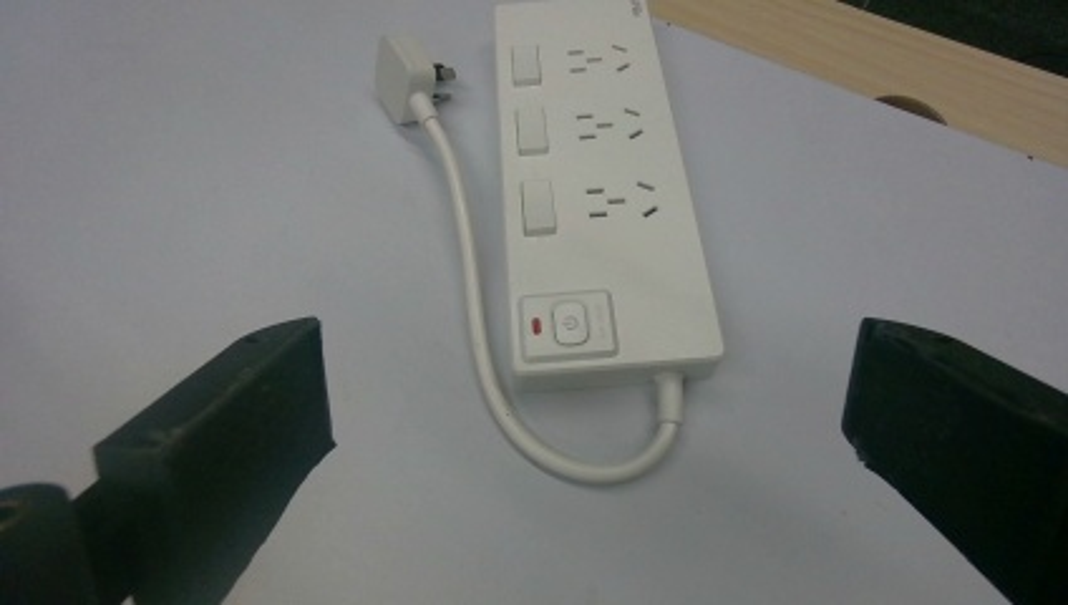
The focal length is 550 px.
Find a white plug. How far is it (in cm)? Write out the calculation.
Location: (409, 74)
Endpoints: (376, 79), (452, 79)
Span in the image = 452 − 376 = 76 px
Actual span ≈ 4.0 cm
Distance from the camera = focal length × actual span ÷ span in the image = 550 × 4.0 ÷ 76 = 28.9 cm
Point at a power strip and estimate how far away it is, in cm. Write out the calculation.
Location: (610, 288)
Endpoints: (505, 197), (689, 187)
Span in the image = √((689 − 505)² + (197 − 187)²) = 184 px
Actual span ≈ 8.3 cm
Distance from the camera = focal length × actual span ÷ span in the image = 550 × 8.3 ÷ 184 = 24.8 cm
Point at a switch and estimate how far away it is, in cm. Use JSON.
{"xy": [532, 137], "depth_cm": 26.1}
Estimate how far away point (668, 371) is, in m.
0.222
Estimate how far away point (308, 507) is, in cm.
21.9
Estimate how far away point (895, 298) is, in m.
0.248
